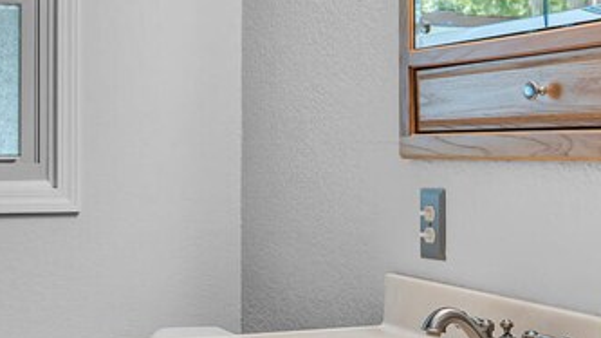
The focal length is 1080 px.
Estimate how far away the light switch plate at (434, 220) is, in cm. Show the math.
Edges: (433, 187), (432, 261)
True size: about 13.4 cm
Size in the image = sqrt((433 - 432)^2 + (261 - 187)^2) = 74 px
Distance from the camera = focal length * true size / size in the image = 1080 * 13.4 / 74 = 195.6 cm
